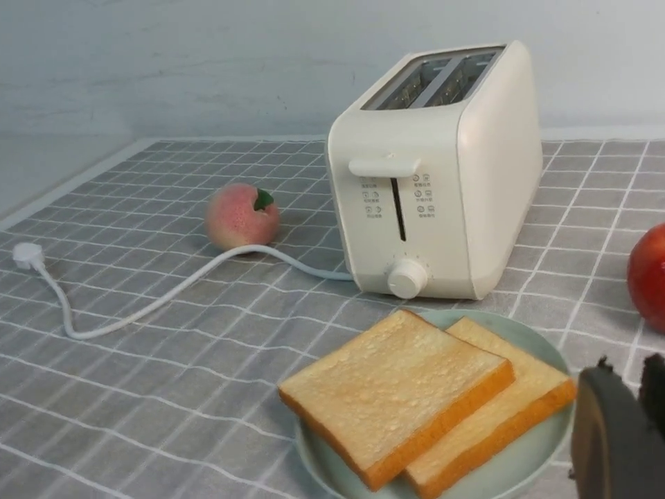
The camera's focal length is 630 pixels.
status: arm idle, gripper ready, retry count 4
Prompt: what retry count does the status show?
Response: The retry count is 4.

Prompt: what depth is the slices seen at (395, 385) at
Response: 16.0 in

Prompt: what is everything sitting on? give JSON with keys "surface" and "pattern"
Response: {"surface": "grey cloth-like covering", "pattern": "white grid lines"}

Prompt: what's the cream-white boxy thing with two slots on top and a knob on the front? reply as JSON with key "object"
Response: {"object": "toaster"}

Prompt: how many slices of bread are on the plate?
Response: two slices

